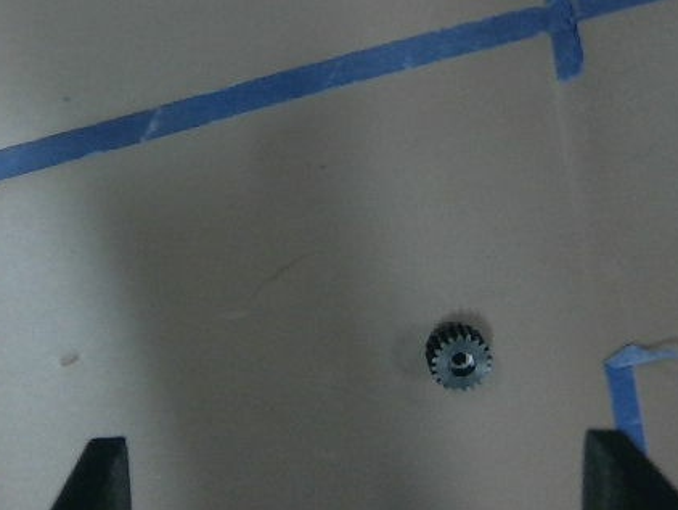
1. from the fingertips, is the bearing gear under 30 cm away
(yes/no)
yes
